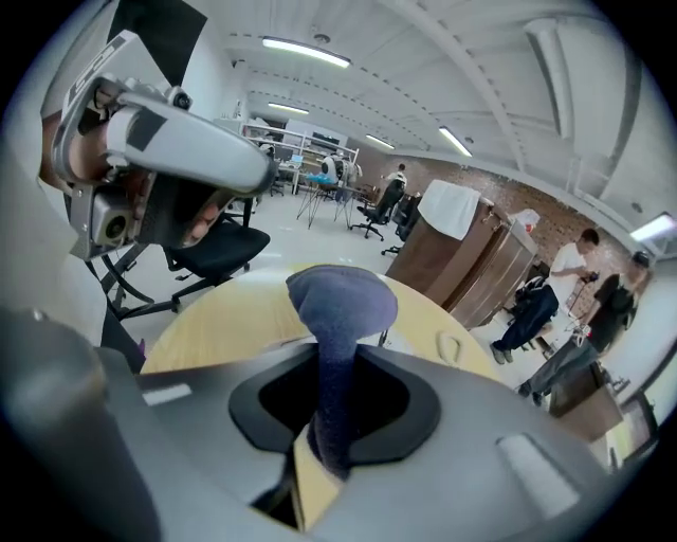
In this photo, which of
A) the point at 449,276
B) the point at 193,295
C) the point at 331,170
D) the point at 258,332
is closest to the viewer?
the point at 258,332

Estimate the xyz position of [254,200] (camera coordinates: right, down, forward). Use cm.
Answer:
(-150.2, -114.2, 249.2)

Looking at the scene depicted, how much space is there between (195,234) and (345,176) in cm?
274.4

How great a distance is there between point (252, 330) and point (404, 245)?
1033 millimetres

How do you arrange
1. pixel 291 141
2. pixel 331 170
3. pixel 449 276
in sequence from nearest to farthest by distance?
pixel 449 276, pixel 331 170, pixel 291 141

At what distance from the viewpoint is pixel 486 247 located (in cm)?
67.4

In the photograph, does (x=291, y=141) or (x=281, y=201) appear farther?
(x=291, y=141)

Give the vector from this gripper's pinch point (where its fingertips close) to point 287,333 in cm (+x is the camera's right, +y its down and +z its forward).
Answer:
(-6.7, 4.3, 10.2)

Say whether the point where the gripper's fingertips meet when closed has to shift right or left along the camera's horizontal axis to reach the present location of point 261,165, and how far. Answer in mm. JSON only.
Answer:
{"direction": "left", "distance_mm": 32}

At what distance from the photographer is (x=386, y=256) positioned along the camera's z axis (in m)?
2.42

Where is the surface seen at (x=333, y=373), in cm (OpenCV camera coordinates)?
(-0.4, 6.4, 8.4)

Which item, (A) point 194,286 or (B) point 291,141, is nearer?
(A) point 194,286

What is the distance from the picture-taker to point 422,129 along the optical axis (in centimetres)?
311.7

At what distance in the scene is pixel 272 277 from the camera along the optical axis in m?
0.29

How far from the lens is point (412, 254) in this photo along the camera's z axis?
914 millimetres

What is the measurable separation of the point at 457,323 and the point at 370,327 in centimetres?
37.2

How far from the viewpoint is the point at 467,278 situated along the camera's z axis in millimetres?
776

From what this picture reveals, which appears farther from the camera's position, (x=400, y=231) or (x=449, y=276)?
(x=400, y=231)

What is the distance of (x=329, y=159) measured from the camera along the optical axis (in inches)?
85.36

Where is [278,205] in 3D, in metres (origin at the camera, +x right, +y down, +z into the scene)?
(-1.256, -1.227, 3.044)

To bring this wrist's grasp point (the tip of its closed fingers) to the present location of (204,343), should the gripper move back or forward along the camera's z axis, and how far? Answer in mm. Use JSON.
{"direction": "forward", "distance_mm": 47}

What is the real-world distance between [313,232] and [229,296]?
7.460ft

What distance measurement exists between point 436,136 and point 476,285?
14.981 feet

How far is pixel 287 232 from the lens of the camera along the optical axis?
216.2 centimetres

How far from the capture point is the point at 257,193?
7.7 centimetres

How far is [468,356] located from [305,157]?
587.1 centimetres

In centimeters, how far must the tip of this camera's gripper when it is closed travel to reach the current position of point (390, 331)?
15.6
